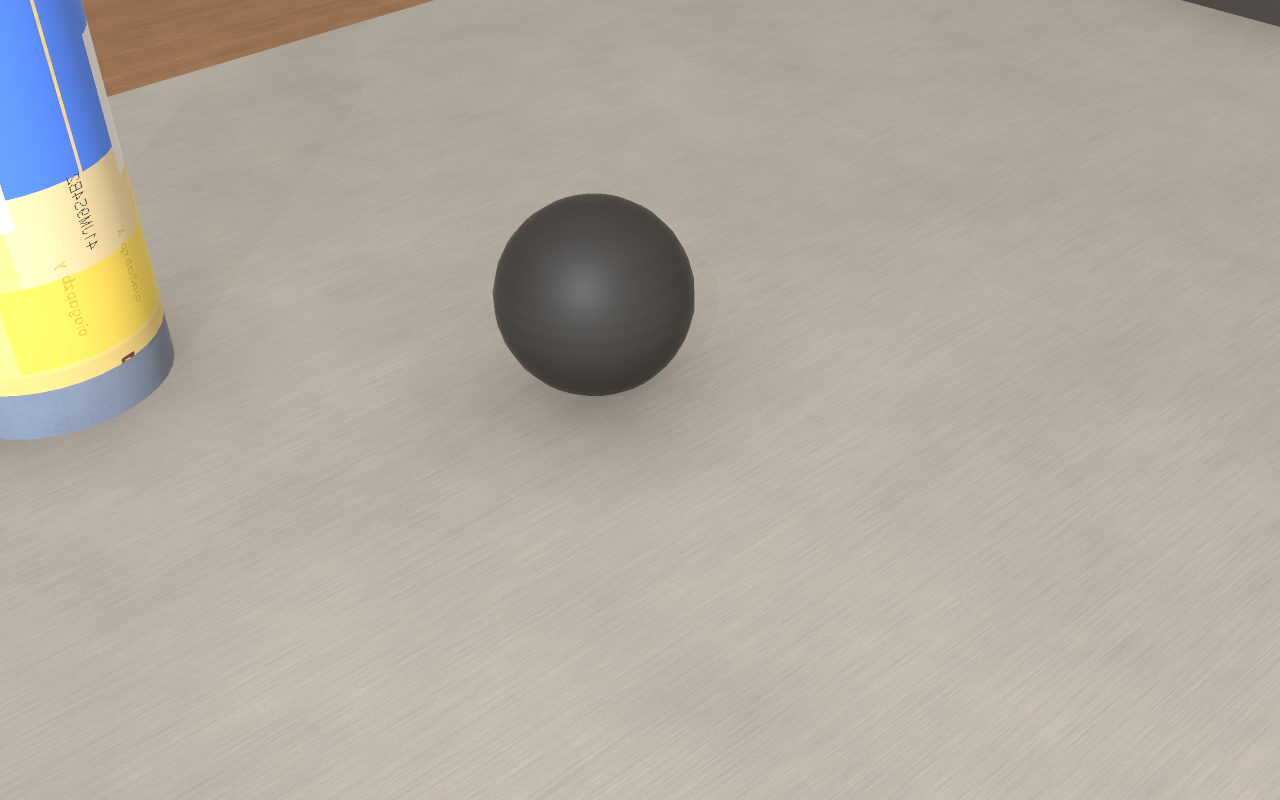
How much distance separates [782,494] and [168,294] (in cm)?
22.2

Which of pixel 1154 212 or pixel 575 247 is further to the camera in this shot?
pixel 1154 212

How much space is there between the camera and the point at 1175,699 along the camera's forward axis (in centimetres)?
30.5

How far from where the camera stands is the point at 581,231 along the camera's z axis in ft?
1.221

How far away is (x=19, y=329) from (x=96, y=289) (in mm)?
22

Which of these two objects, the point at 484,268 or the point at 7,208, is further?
the point at 484,268

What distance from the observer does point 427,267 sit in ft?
1.541

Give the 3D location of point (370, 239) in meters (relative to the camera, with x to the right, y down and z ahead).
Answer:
(-0.093, -0.056, 0.487)

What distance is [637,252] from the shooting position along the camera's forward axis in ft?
1.221

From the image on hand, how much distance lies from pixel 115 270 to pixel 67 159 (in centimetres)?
3.6

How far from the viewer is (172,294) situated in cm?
46.1

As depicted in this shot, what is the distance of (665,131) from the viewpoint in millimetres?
552

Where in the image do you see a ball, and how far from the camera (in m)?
(594, 294), 0.368 m

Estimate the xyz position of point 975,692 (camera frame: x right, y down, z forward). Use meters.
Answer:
(0.074, 0.064, 0.308)

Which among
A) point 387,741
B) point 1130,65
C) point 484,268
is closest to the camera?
point 387,741

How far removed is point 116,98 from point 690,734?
426 mm

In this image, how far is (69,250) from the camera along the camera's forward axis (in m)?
0.374

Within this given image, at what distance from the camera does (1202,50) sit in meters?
0.601
